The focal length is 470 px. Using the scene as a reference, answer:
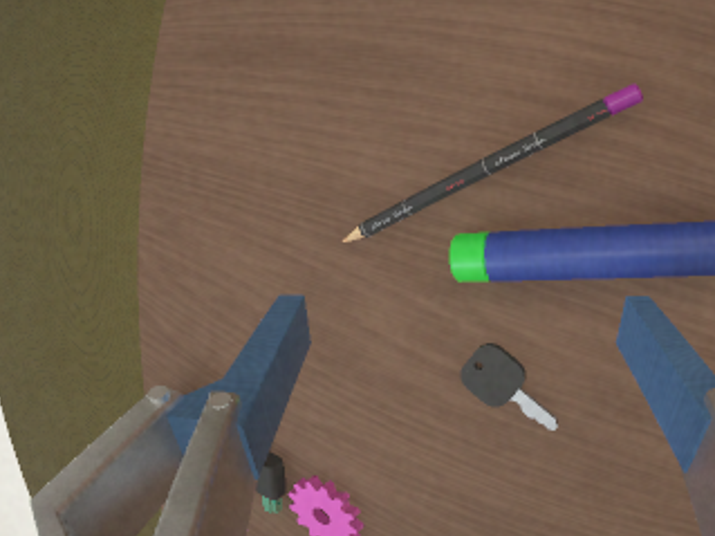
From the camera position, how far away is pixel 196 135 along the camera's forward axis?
0.266 meters

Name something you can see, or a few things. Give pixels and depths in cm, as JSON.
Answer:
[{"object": "gear", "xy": [335, 503], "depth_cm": 25.1}, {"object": "key", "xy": [503, 382], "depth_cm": 18.7}, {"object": "marker", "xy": [617, 252], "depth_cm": 13.9}, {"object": "plug", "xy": [272, 483], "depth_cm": 26.8}, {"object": "pencil", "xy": [500, 160], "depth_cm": 16.7}]

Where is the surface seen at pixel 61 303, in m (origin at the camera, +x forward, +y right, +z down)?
(2.102, -1.516, 0.186)

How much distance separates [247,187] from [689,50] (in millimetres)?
217

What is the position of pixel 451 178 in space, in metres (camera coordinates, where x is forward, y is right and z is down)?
(0.179, 0.036, -0.035)

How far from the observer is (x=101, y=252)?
5.677 ft

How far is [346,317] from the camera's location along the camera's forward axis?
0.749 ft

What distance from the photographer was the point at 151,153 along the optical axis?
295mm

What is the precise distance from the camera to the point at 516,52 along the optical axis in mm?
161

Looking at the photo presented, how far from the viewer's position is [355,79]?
0.662ft

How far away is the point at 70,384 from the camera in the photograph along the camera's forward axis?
7.438ft

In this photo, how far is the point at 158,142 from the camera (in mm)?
289

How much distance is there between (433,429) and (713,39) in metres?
0.205

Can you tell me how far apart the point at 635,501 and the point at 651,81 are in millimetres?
174
